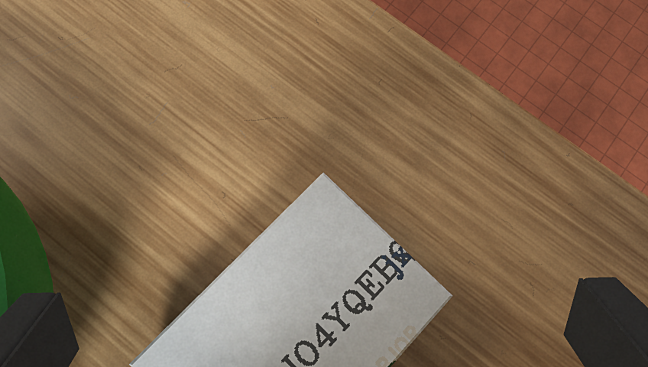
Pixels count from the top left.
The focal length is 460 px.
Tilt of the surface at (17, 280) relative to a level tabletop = 89°
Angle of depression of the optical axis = 77°
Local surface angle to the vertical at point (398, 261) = 90°
